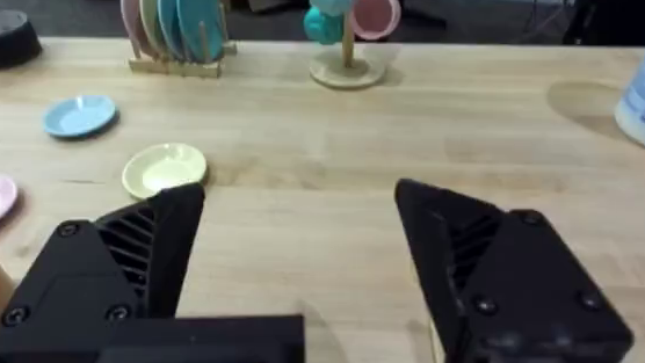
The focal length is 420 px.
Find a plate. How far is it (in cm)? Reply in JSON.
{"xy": [168, 165], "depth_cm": 42.4}
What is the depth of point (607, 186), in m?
0.401
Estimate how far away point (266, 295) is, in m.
0.317
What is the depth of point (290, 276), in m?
0.329
